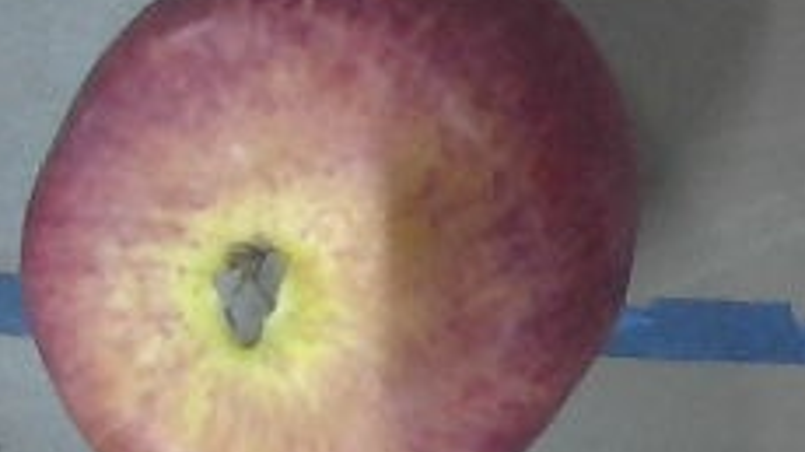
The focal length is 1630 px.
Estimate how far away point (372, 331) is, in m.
0.176
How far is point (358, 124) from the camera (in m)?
0.175
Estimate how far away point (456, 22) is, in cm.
18.5
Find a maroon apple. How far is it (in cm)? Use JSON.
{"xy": [327, 250], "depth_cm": 17.7}
